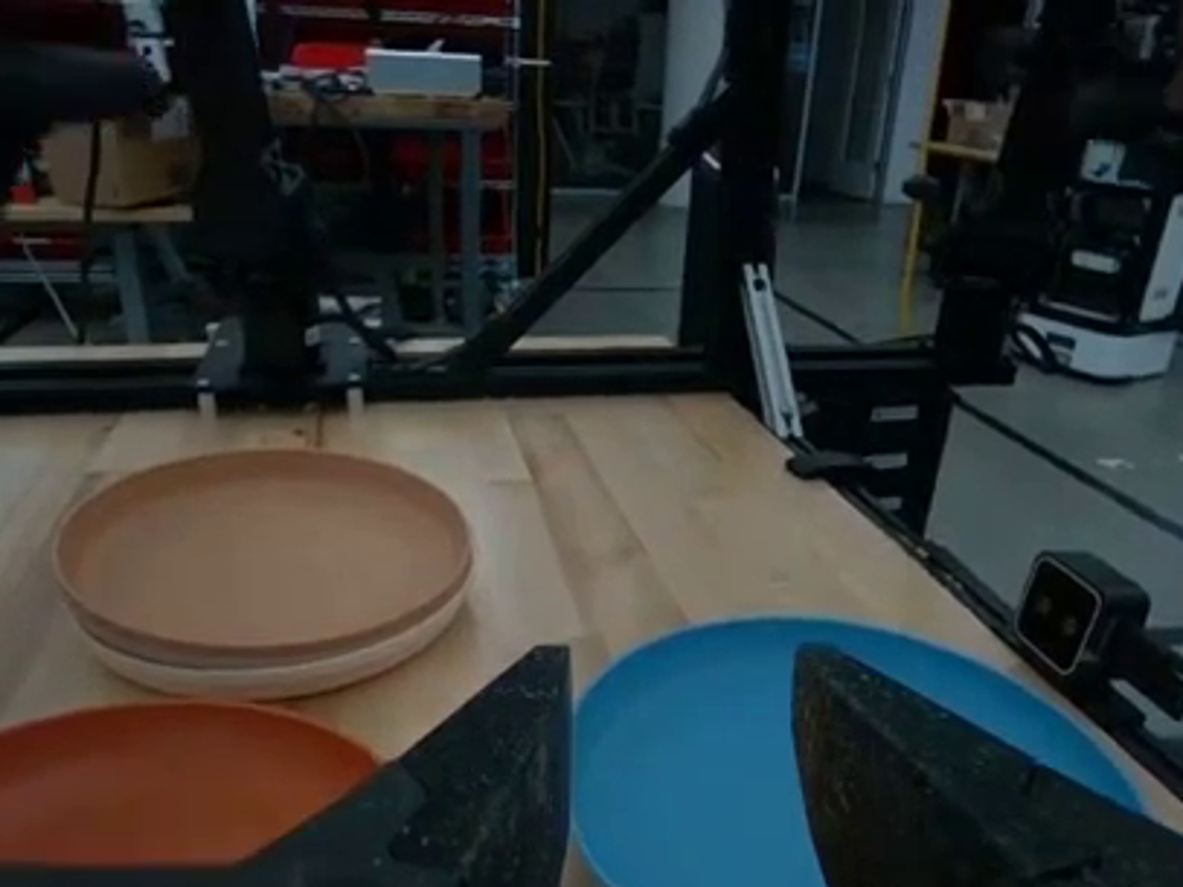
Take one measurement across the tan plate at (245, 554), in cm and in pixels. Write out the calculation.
Real span ≈ 18.8 cm
Edge pixels: (56, 556), (472, 556)
Span in the image = 472 - 56 = 416 px
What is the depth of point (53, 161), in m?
2.262
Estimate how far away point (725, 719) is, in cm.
38.0
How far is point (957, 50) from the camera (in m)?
5.064
